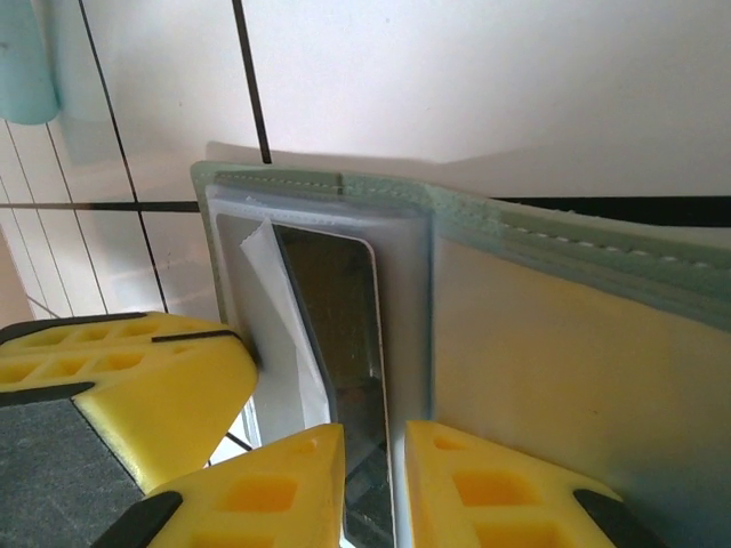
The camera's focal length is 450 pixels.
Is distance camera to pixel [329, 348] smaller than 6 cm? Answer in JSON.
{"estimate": false}
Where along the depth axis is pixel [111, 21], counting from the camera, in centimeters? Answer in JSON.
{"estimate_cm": 15.3}
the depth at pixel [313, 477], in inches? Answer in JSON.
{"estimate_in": 2.7}
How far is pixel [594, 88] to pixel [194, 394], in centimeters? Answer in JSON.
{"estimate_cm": 10.1}
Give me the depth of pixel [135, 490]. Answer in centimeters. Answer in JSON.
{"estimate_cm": 9.8}
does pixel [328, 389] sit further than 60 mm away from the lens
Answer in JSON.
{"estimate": true}
